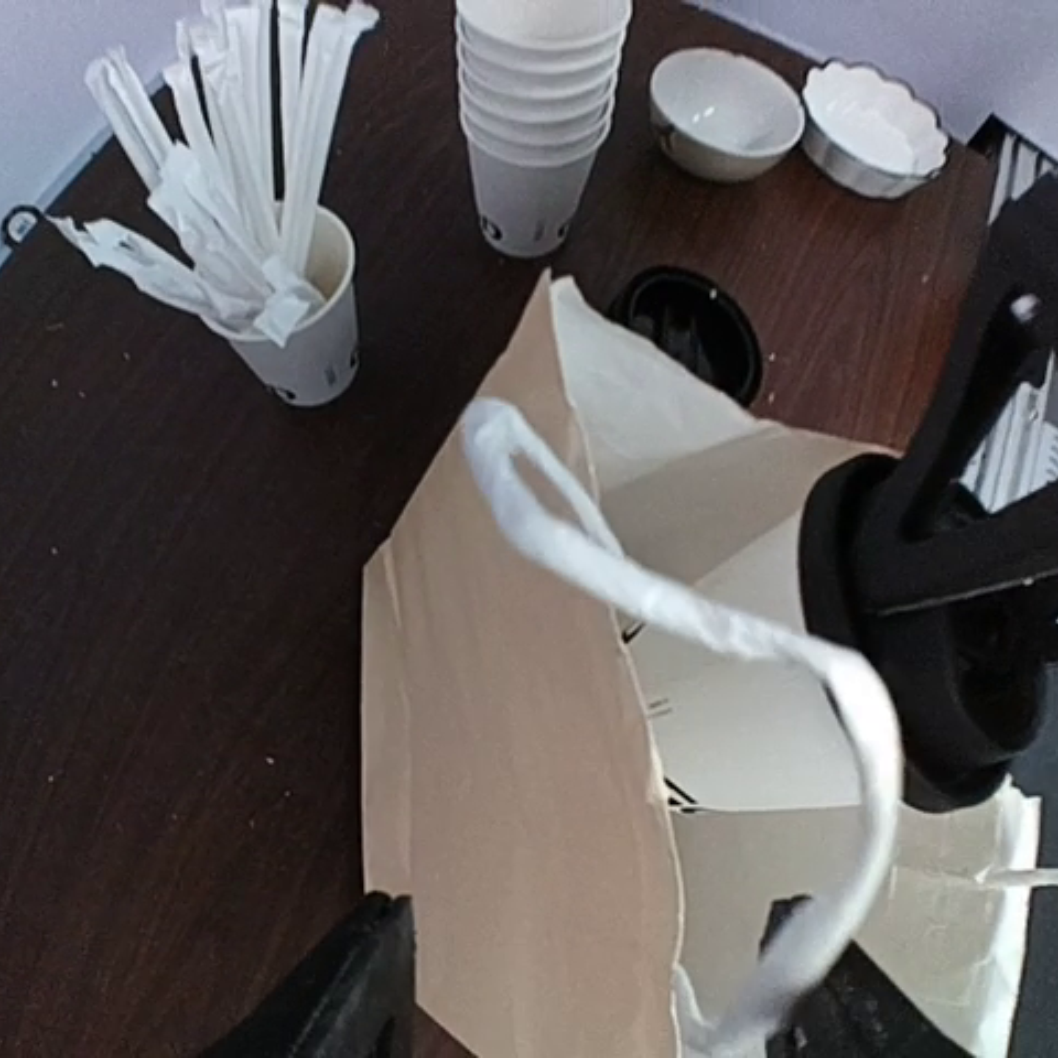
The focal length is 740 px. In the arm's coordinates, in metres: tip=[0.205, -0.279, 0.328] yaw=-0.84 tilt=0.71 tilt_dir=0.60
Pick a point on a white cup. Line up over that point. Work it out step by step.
White cup: at (309, 373)
Spot straight below the gripper: (527, 801)
Error right in the picture ≈ -0.130 m
Error up in the picture ≈ 0.227 m
Picture right, in the arm's axes = (cos(yaw), sin(yaw)) = (cos(-0.84), sin(-0.84)) = (0.667, -0.745)
Picture up, in the arm's axes = (-sin(yaw), cos(yaw)) = (0.745, 0.667)
Move = error right × picture right + error up × picture up = -0.130 × (0.667, -0.745) + 0.227 × (0.745, 0.667) = (0.082, 0.248) m
New position = tip + move = (0.205, -0.279) + (0.082, 0.248) = (0.287, -0.031) m
Distance to move = √(0.082² + 0.248²) = 0.261 m
Lined up before the move (within 0.02 m)? 0.261 ≥ 0.02, so no
